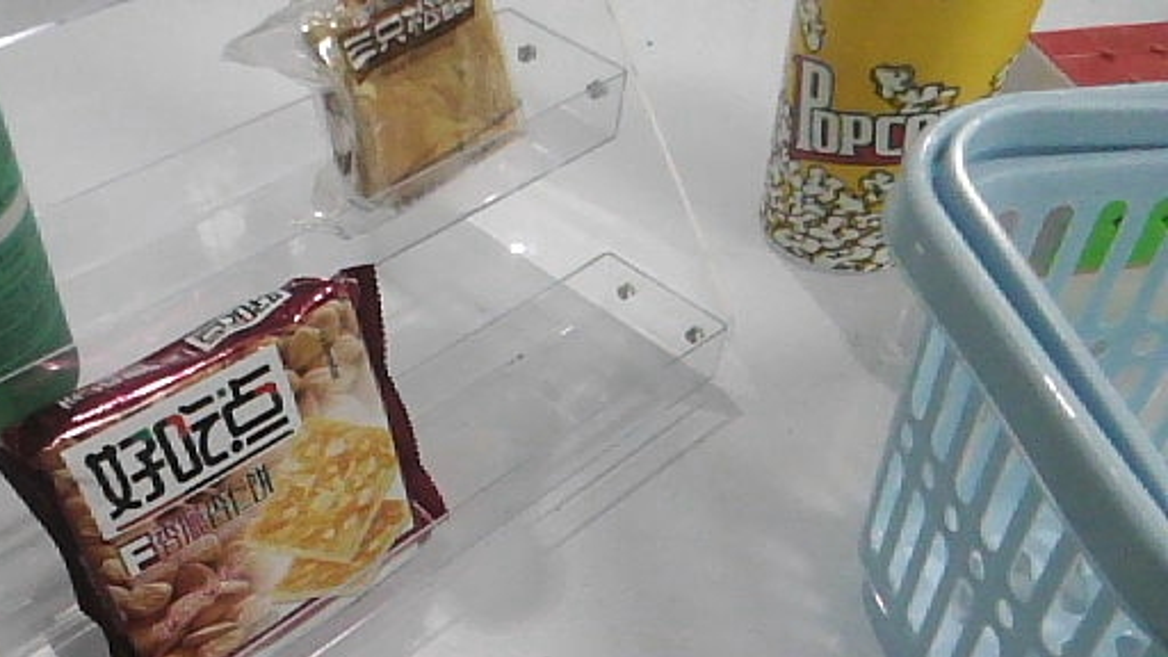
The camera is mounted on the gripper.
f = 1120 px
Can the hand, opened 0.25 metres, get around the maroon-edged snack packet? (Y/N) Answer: Y
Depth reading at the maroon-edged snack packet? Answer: 0.380 metres
